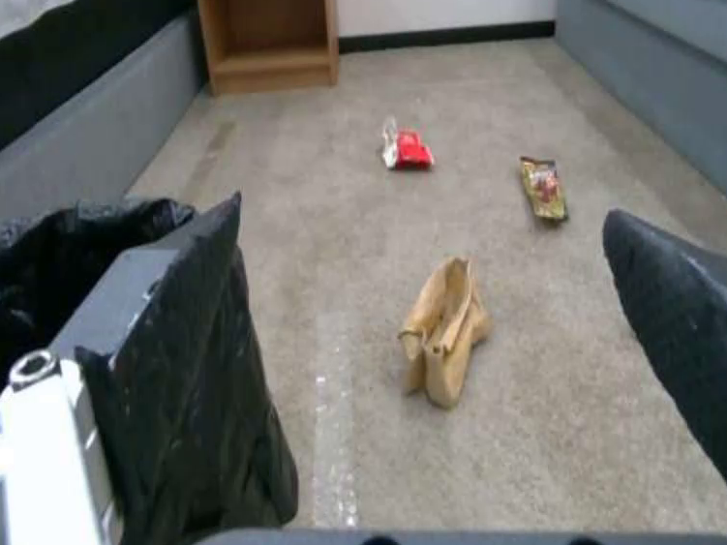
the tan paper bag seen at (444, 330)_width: 10cm.
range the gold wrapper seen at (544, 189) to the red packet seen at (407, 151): 30cm.
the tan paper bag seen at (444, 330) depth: 63cm.
